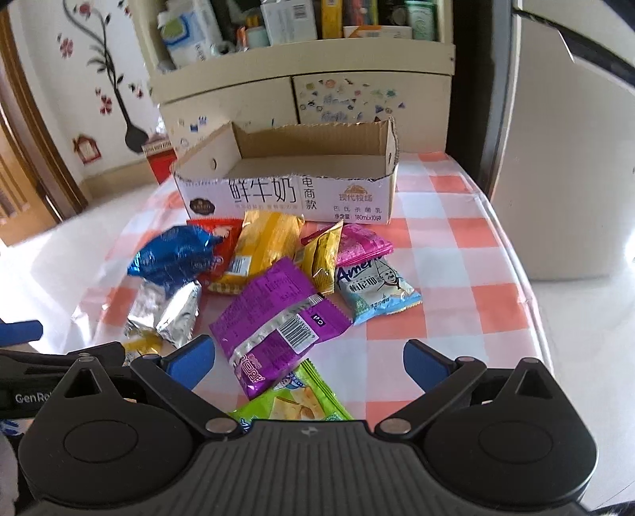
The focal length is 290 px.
Input: I'm trying to figure out how much farther back the empty cardboard box near (286, 195) is than the pink packet near (361, 246). Any idea?
Output: 1.9 inches
Input: For the light-blue packet near (377, 290) and the surface at (373, 113), whose distance to the camera is larger?
Output: the surface at (373, 113)
Input: Let me know the depth of the surface at (249, 30).
Output: 14.4 inches
Input: how far away is the cabinet near (302, 95) from the camera in this shot
Output: 16.9 inches
Input: The purple packet near (278, 322) — depth?
Output: 9.0 inches
